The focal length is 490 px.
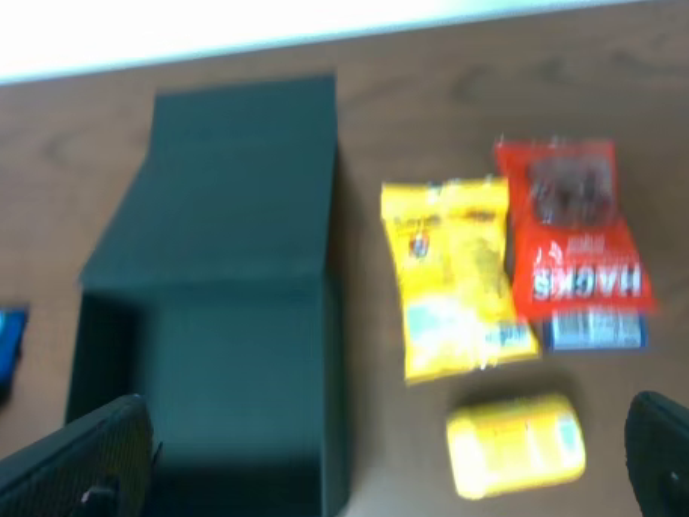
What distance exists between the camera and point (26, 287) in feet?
1.647

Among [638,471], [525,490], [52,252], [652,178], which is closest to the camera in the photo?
[638,471]

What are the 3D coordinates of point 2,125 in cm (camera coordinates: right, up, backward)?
(-38.1, 14.9, -57.2)

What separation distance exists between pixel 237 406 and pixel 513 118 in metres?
0.374

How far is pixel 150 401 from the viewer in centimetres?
44.5

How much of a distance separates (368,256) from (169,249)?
17.0 cm

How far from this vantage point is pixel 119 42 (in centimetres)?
57.1

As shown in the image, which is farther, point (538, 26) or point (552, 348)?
point (538, 26)

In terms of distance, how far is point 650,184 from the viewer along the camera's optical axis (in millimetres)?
428

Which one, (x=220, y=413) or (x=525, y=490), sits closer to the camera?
(x=525, y=490)

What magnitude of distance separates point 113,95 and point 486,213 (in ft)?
1.406

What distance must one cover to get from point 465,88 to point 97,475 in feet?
1.599

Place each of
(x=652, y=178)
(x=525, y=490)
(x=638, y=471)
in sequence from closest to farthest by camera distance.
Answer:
(x=638, y=471), (x=525, y=490), (x=652, y=178)

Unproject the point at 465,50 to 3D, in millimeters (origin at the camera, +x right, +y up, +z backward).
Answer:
(128, 220, -505)

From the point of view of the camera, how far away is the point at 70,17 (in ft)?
1.781

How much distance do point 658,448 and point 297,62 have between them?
528mm

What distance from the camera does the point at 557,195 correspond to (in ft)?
1.341

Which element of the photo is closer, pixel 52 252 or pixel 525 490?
pixel 525 490

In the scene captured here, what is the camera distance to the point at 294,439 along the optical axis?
414mm

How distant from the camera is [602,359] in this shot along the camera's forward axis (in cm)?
39.2

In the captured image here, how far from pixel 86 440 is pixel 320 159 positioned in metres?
0.409

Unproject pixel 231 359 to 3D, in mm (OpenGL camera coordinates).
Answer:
(-99, -90, -444)

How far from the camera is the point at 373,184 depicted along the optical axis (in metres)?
0.475
